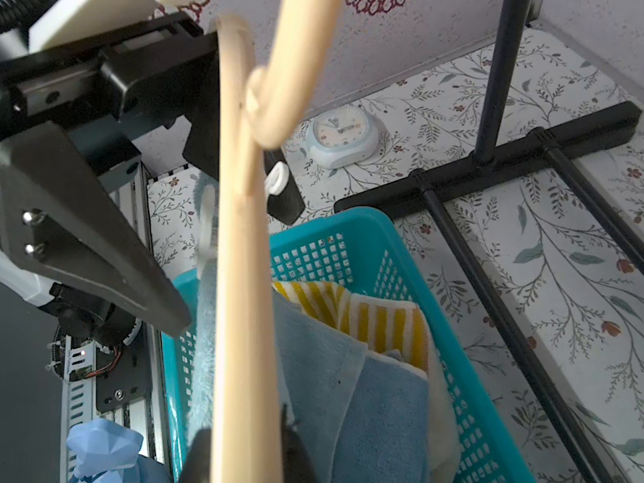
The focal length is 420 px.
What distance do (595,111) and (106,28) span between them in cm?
61.6

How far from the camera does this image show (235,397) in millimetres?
78

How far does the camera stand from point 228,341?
3.25 inches

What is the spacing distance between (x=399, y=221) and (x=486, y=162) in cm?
12.5

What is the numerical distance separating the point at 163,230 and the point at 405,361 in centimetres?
42.1

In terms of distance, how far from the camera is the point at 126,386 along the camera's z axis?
0.50m

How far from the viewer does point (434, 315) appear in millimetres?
404

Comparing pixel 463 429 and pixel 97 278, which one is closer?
pixel 97 278

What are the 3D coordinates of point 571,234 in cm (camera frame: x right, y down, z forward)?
(28.3, -1.0, 55.2)

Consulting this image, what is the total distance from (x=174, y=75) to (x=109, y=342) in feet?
1.48

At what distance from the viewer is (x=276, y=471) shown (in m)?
0.07

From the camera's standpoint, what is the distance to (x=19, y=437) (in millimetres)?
492

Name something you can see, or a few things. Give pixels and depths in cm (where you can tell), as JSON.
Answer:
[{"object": "cream hanger", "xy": [242, 305]}, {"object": "small clock", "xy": [342, 138], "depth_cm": 64.6}]

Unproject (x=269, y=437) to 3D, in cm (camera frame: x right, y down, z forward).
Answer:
(-1.0, 3.3, 7.7)

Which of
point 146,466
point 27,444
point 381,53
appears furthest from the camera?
point 381,53

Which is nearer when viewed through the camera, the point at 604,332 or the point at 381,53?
the point at 604,332

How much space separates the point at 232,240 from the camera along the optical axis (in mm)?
93

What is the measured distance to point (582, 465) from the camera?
0.41 metres
